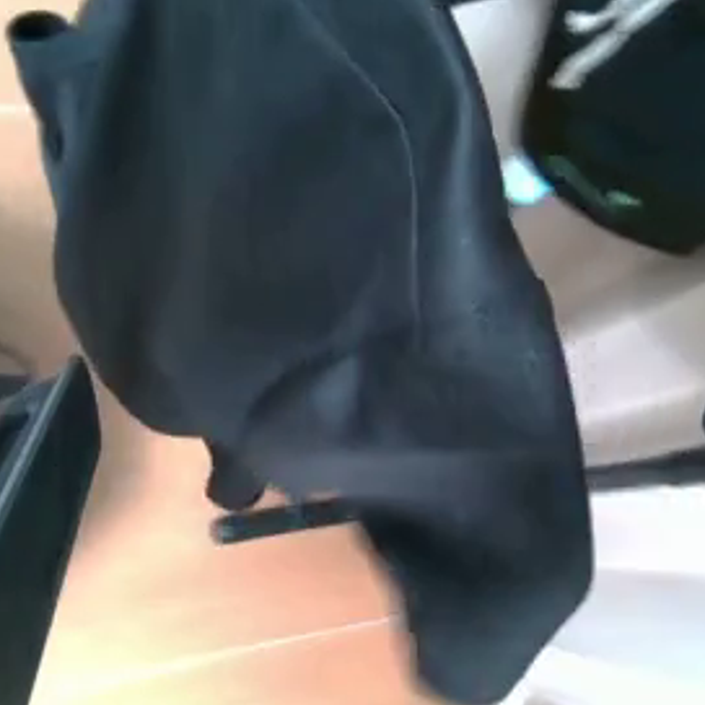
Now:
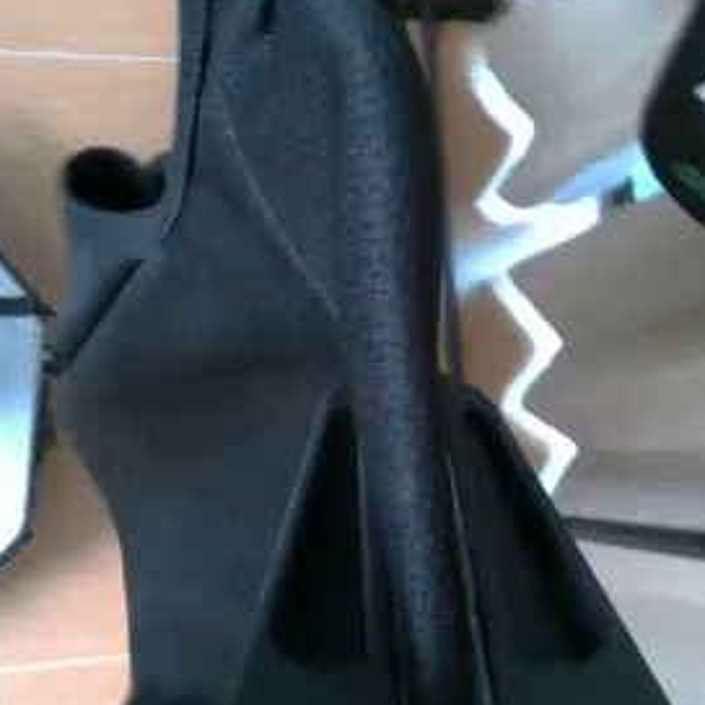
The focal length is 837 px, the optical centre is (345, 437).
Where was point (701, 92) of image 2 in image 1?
[556, 81]
